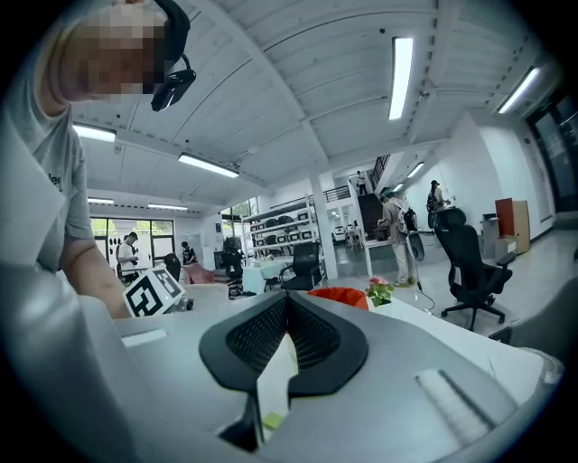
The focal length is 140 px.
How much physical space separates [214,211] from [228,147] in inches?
123.48

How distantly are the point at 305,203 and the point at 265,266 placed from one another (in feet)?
5.04

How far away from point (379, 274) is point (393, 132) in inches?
122.89

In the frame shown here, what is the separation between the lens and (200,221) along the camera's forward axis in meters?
4.75

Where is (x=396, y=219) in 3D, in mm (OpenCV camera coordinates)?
(1630, -94, 1765)

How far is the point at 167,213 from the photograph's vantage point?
3997 millimetres

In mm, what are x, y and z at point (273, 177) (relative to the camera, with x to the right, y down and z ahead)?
(-484, -1371, 3768)

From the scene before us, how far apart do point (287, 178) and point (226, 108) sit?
2.38m

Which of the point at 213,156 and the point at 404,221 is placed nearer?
the point at 404,221

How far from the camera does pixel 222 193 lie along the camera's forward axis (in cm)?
404.6

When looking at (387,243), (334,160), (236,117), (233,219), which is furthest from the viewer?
(233,219)

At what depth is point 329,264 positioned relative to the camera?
119.77 inches

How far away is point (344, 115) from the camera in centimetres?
179.5

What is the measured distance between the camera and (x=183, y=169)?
2.37 m

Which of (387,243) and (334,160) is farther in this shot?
(334,160)

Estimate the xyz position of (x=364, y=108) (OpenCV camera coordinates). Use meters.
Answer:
(1.190, -1.880, 1.610)

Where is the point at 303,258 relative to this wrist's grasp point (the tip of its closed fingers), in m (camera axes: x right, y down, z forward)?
(0.233, 0.482, 2.077)

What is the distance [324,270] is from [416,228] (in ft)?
6.93

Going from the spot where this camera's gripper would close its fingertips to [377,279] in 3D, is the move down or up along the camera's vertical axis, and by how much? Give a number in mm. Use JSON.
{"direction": "down", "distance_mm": 145}

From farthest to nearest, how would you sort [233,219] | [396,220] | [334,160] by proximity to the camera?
[233,219], [334,160], [396,220]

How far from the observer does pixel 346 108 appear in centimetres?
165.4

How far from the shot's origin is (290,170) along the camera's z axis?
3548 millimetres

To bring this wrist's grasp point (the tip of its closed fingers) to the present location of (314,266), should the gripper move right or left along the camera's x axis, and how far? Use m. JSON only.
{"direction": "right", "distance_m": 0.388}

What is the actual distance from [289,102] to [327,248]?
2835mm

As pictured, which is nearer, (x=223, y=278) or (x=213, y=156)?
(x=213, y=156)

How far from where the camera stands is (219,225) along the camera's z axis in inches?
211.56

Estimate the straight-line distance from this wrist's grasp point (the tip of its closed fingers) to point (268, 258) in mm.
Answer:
2686
